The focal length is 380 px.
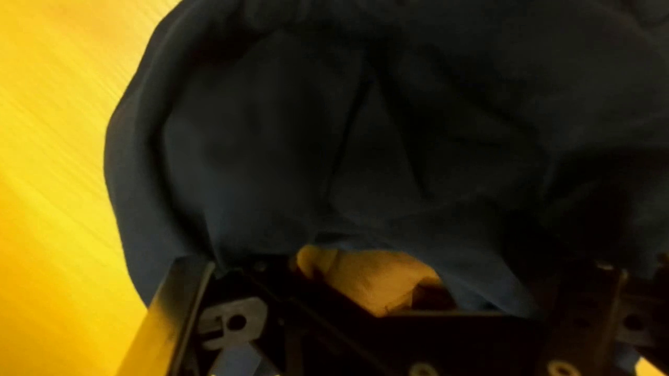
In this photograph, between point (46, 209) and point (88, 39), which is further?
point (46, 209)

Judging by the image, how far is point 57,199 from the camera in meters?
0.279

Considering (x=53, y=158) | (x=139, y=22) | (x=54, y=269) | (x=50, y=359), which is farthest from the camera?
(x=50, y=359)

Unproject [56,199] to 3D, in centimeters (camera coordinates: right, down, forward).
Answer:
(-20.3, 0.8, 27.9)

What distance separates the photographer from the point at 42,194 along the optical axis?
27.9cm

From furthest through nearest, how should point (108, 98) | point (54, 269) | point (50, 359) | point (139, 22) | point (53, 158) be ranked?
1. point (50, 359)
2. point (54, 269)
3. point (53, 158)
4. point (108, 98)
5. point (139, 22)

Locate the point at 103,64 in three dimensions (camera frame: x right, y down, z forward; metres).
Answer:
(-0.139, -0.075, 0.230)

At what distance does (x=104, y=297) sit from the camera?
317mm

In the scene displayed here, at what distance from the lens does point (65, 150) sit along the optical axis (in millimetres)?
260

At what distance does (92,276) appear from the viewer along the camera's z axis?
12.13 inches

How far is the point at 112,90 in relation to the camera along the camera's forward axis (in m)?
0.237

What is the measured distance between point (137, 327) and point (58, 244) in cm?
9.3

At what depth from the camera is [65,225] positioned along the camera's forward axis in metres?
0.289

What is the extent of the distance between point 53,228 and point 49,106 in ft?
0.324

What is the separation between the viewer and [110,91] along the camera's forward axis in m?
0.238

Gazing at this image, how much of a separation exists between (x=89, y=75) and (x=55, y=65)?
2.1 centimetres

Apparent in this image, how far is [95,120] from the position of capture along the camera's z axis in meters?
0.247

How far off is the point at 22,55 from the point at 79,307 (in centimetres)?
20.5

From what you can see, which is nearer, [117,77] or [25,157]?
[117,77]

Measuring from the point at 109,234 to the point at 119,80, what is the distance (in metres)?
0.120

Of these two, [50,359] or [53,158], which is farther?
[50,359]

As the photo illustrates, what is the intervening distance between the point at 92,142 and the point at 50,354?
0.237 meters

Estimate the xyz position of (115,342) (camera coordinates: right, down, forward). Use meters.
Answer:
(-0.194, 0.136, 0.339)
